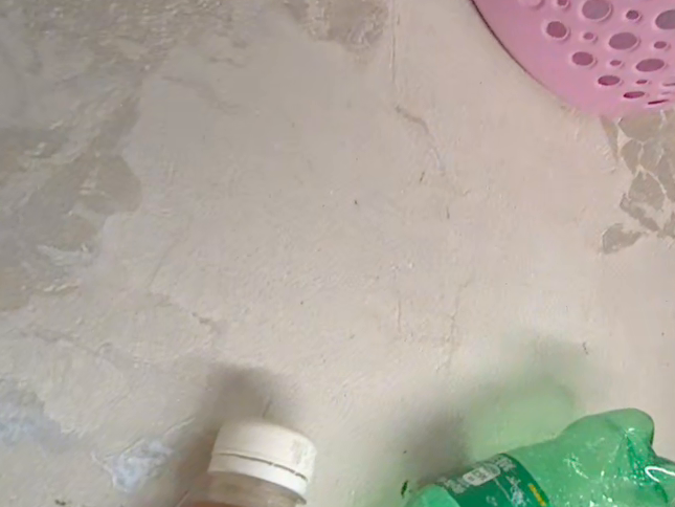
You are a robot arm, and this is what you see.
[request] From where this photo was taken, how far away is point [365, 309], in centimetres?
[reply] 29 centimetres.
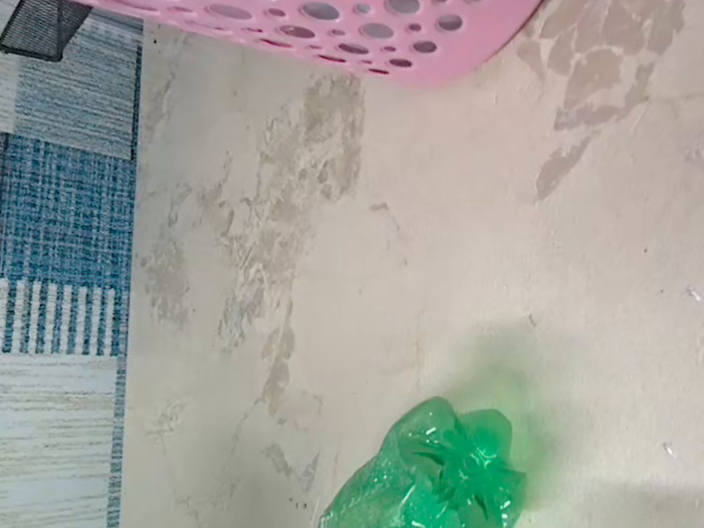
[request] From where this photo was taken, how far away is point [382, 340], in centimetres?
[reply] 38 centimetres.
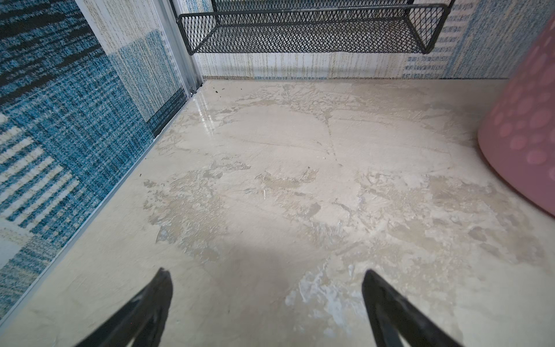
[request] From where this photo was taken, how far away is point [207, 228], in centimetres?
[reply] 20 centimetres.
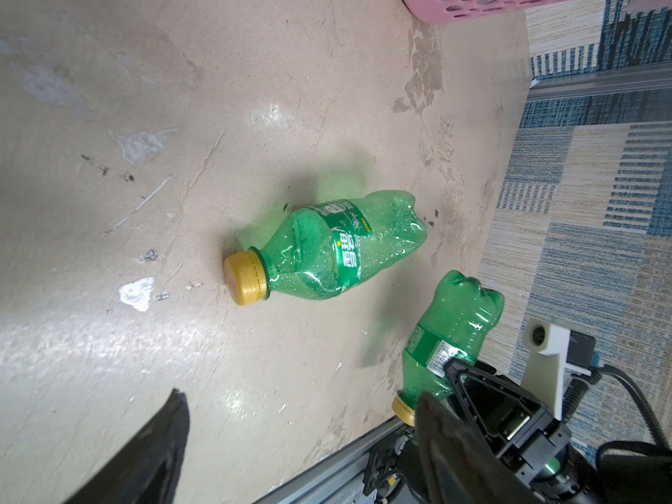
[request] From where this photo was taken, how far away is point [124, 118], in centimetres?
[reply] 12 centimetres.
